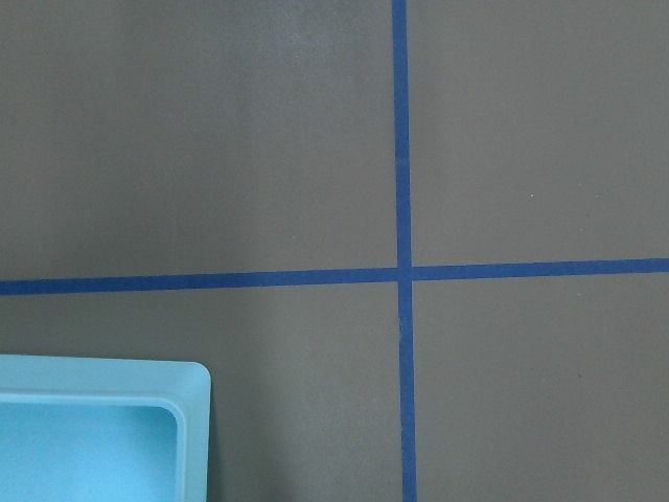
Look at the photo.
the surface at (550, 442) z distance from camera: 35.2cm.
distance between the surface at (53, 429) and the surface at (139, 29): 28.1cm.
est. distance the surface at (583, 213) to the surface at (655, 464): 19.6cm.
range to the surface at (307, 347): 34.2cm.
